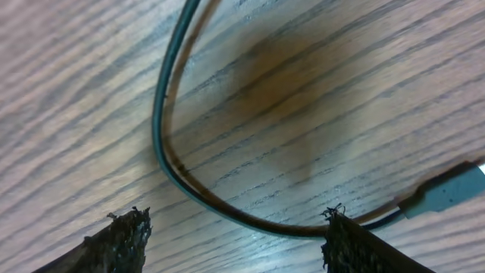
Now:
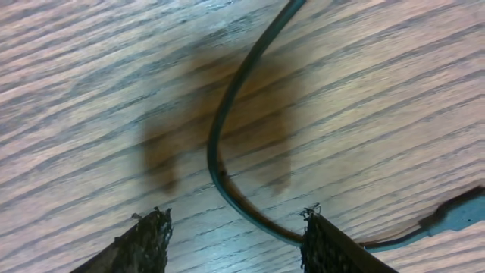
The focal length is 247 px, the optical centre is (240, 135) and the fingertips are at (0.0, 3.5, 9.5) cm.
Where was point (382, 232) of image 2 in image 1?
[357, 216]
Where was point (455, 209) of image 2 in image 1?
[433, 189]
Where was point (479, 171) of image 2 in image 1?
[462, 144]
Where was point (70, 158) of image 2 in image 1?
[53, 164]
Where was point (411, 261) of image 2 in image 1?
[396, 244]
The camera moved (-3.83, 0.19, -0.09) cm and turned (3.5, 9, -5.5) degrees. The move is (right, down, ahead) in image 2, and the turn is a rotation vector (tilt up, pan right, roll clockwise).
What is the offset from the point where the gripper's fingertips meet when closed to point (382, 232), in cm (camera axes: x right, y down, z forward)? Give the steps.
Same point in image 1: (357, 216)
Lens distortion: small
Corrected for the turn = (357, 216) rotated by (-3.5, -9, 5.5) degrees = (306, 237)
Parallax in x = 306 - 382 = -76 px
Pixels from centre = 306 - 240 = 66 px
Depth = (focal length * move right - pixels from centre * move ahead) / parallax = (247 * (-3.83) - 66 * (-0.09)) / (-76) = (-946.01 - (-5.94)) / (-76) = -940.07 / (-76) = 12.4 cm
Right of the camera = (x - centre x) * depth / focal length = (382 - 240) * 12.4 / 247 = 7.1 cm
Down from the camera = (y - centre y) * depth / focal length = (232 - 135) * 12.4 / 247 = 4.9 cm
Offset = (right, down, depth) - fingertips = (7.1, 4.9, 12.4) - (0.0, 3.5, 9.5) = (7.1, 1.4, 2.9) cm
Between the fingers? no
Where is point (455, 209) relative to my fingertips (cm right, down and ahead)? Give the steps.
Same point in image 1: (433, 189)
Lens distortion: small
Corrected for the turn = (433, 189) rotated by (-3.5, -9, 5.5) degrees = (373, 214)
Parallax in x = 373 - 455 = -82 px
Pixels from centre = 373 - 240 = 133 px
Depth = (focal length * move right - pixels from centre * move ahead) / parallax = (247 * (-3.83) - 133 * (-0.09)) / (-82) = (-946.01 - (-11.97)) / (-82) = -934.04 / (-82) = 11.4 cm
Right of the camera = (x - centre x) * depth / focal length = (455 - 240) * 11.4 / 247 = 9.9 cm
Down from the camera = (y - centre y) * depth / focal length = (209 - 135) * 11.4 / 247 = 3.4 cm
Offset = (right, down, depth) - fingertips = (9.9, 3.4, 11.4) - (0.0, 3.5, 9.5) = (9.9, -0.1, 1.9) cm
Between the fingers? no
